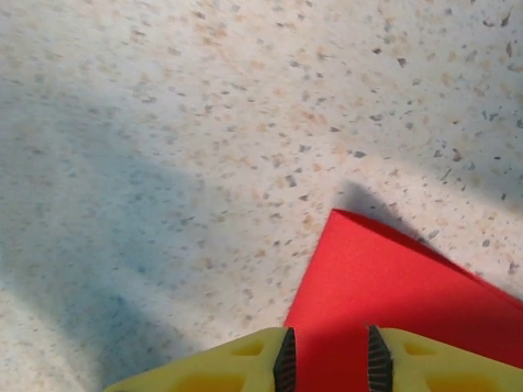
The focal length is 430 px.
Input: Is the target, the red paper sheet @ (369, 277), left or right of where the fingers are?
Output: Right.
